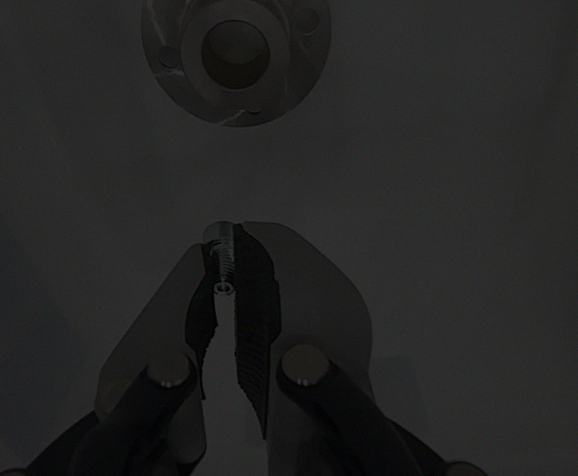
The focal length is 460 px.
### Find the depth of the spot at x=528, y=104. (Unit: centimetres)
16.3 centimeters

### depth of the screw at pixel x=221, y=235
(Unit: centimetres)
12.5 centimeters

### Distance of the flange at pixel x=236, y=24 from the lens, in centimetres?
12.2 centimeters

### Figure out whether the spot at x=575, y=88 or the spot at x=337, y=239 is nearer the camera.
the spot at x=575, y=88

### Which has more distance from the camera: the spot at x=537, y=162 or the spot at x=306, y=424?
the spot at x=537, y=162

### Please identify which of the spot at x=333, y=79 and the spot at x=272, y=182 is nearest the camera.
the spot at x=333, y=79

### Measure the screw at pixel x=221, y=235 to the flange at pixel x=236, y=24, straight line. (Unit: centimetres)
5.7 centimeters

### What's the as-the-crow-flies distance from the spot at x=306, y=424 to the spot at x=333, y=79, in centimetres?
11.3 centimeters

